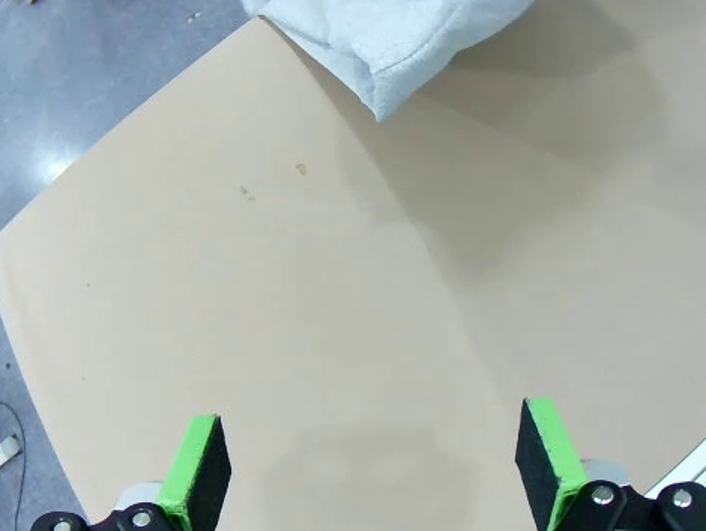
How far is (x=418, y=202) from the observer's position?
447 millimetres

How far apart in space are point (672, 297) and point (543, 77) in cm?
22.1

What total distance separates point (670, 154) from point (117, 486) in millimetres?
579

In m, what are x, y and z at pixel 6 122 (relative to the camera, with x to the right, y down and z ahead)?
(-1.346, -0.551, 1.766)

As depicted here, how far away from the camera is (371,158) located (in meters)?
0.46

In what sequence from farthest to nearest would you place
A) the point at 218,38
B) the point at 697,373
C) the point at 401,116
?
the point at 218,38
the point at 401,116
the point at 697,373

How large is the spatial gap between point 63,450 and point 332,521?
0.28 meters

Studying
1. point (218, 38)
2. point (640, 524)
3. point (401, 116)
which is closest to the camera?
point (640, 524)

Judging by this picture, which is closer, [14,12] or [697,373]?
[697,373]

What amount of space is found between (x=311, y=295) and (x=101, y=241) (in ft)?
0.75

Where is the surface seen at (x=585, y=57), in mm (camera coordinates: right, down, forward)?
(217, -188, 445)

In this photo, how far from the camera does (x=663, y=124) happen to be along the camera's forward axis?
41.8 centimetres

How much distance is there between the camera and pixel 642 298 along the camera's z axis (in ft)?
1.29

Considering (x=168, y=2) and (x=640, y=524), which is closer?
(x=640, y=524)

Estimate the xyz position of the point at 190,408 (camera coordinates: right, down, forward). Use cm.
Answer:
(-14.0, 12.5, 44.7)

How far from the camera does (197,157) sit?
0.50 m

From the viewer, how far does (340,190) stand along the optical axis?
46.3cm

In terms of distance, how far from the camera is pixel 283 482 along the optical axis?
1.373 feet

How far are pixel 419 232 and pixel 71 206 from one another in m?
0.36

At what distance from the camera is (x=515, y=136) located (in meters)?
0.44

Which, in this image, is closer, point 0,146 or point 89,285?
point 89,285

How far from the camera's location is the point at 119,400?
462 mm

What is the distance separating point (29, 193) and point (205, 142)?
1.52 metres
